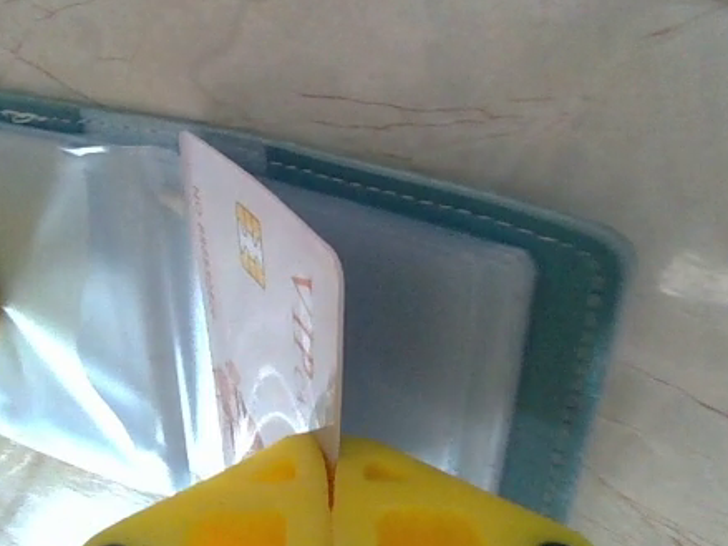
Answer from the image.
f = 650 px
Input: Compared with the credit card at column 271, row 309, is the spot at pixel column 100, row 367 closer to the camera?
Output: No.
Input: Which one's nearer, the spot at pixel column 281, row 352 or the spot at pixel column 2, row 352?
Output: spot at pixel column 281, row 352
Input: Next, the distance between the credit card at column 271, row 309 and the spot at pixel column 100, row 367. Answer in millimetres. A rough figure will do. Just the number.
Output: 73
Input: Does the spot at pixel column 577, row 342 fall at a range of less than 230 millimetres from the camera?
Output: Yes.
Input: How far is the spot at pixel column 304, row 100 from where the picture was taken? Answer in millimetres. A rough figure will do. Just the number.
Output: 104
Input: Where along the depth axis is the spot at pixel column 47, row 115, counting from the camera? Answer in millimetres. A rough figure will do. Just the number.
Output: 124
Input: What's the distance from my viewpoint to the spot at pixel column 680, row 314? Answer in millimetres. A rough figure will do. Just the number.
Output: 100
